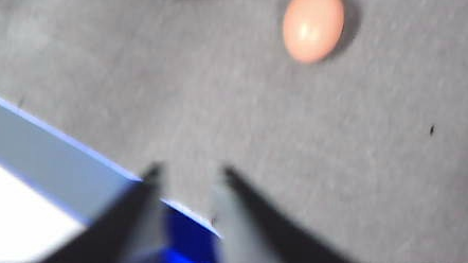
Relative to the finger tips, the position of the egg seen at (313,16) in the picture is higher.
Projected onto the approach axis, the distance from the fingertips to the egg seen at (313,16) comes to 22.0cm.
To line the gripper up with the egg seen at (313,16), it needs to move 8.8cm right.
